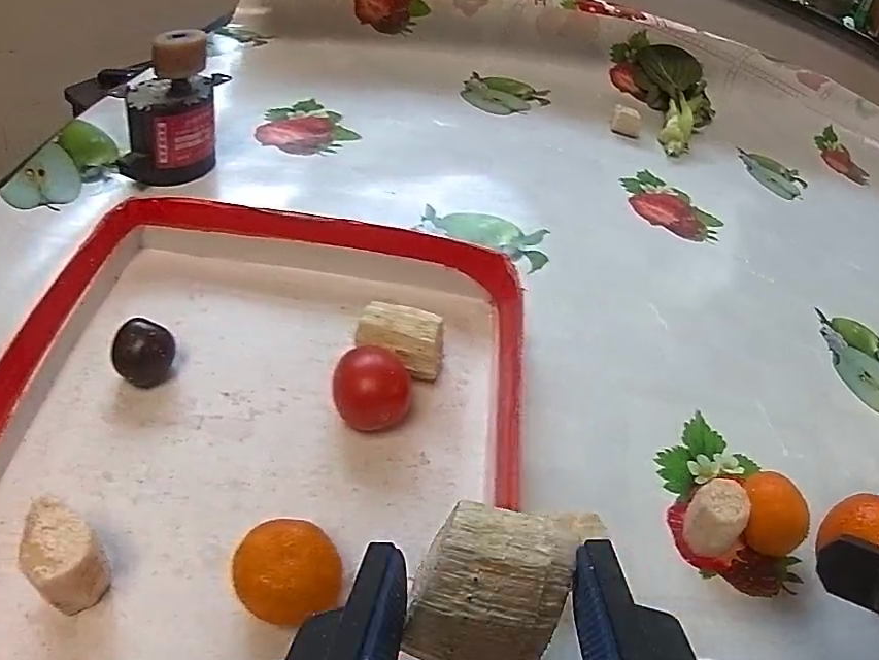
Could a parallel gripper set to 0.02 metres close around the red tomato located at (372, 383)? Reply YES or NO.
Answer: NO.
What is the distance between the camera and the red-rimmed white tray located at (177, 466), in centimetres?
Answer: 21.9
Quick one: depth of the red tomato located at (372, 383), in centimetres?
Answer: 23.5
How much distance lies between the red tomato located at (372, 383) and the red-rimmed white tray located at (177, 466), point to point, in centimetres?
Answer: 8.2
